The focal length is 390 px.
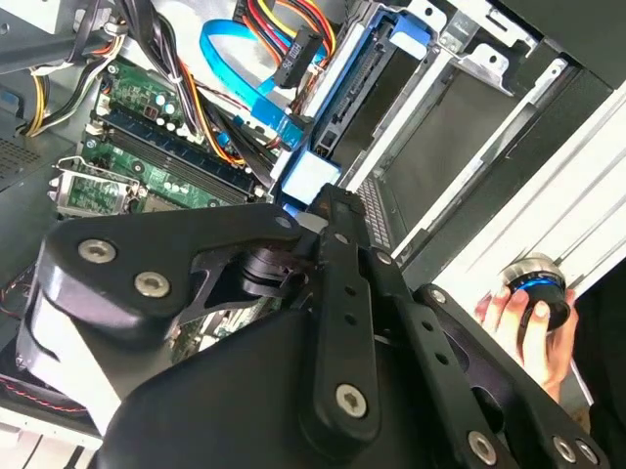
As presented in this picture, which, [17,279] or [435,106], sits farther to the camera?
[17,279]

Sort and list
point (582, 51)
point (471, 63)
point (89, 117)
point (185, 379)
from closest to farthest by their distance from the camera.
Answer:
point (185, 379) < point (582, 51) < point (471, 63) < point (89, 117)

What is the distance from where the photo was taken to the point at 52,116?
0.322m

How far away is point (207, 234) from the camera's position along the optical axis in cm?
9.0

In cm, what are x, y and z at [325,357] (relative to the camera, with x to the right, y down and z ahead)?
(0.3, 2.2, 6.9)

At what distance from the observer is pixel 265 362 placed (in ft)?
0.232

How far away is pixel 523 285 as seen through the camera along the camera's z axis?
0.405 metres

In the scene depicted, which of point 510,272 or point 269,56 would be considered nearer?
point 269,56

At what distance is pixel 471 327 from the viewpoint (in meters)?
0.109

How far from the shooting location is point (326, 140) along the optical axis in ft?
0.650

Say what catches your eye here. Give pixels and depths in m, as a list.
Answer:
- black connector [295,57]: 0.151 m

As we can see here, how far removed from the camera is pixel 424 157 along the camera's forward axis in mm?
295

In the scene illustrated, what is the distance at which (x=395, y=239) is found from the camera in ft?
0.883

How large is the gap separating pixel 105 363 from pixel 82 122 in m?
0.351

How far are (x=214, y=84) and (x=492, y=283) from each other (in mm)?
353

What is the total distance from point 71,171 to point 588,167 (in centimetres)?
47.2

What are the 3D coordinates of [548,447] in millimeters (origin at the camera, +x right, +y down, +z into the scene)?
(48, 44, 77)

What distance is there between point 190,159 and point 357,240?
0.236 metres
